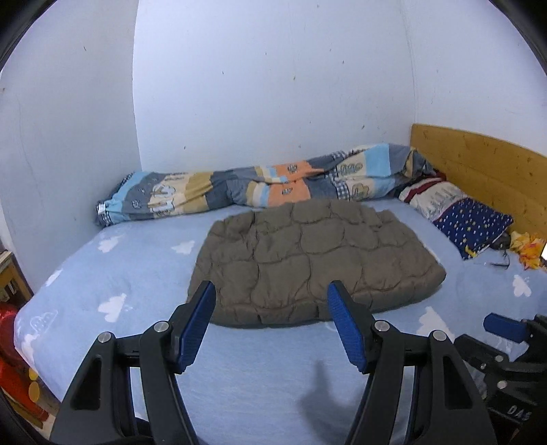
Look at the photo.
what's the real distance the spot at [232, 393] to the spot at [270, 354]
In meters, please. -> 0.094 meters.
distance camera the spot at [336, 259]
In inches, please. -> 14.4 inches.
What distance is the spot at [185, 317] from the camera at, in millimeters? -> 76 millimeters.
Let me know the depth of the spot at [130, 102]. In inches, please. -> 38.3 inches.
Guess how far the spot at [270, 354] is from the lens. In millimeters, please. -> 303 millimeters.
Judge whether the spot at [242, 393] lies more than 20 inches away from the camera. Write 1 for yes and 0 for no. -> 0
